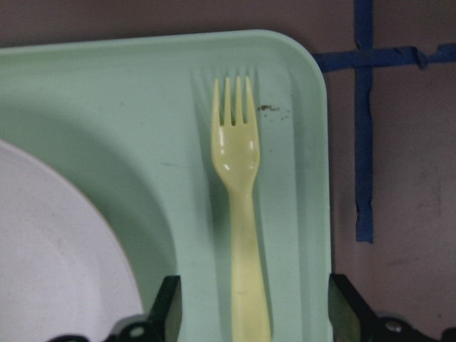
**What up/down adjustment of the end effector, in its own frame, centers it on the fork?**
Up by 7.0 centimetres

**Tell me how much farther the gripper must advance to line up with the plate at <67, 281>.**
2.2 centimetres

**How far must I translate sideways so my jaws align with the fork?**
Left by 0.9 centimetres

